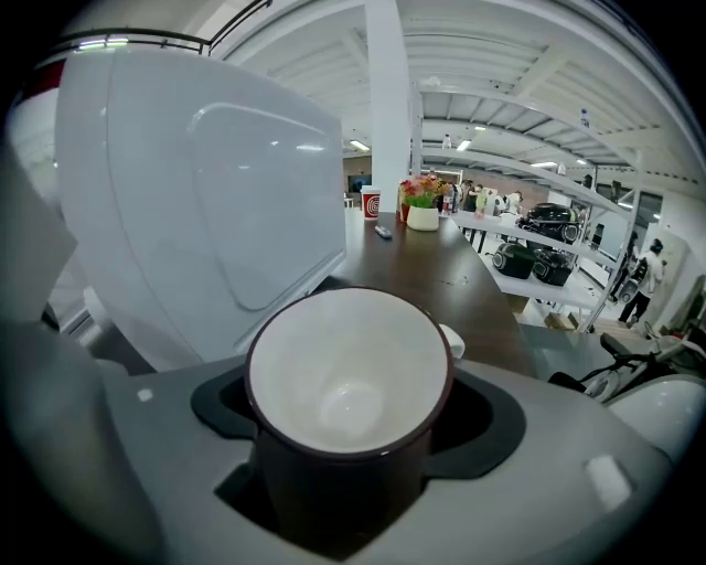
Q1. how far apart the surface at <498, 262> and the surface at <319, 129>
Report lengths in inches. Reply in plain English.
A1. I'd say 61.1 in.

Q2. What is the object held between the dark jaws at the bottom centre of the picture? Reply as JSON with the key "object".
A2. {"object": "mug"}

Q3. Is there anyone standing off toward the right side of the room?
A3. Yes, one person.

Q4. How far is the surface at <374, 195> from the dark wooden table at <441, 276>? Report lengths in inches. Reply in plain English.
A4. Approximately 19.7 in.

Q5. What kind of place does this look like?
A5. It looks like a bright indoor workshop or warehouse with white metal shelving.

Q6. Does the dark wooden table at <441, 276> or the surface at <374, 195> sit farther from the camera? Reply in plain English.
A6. The surface at <374, 195> sits farther back.

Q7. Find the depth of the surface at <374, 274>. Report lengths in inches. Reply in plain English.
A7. Estimated at 10.8 in.

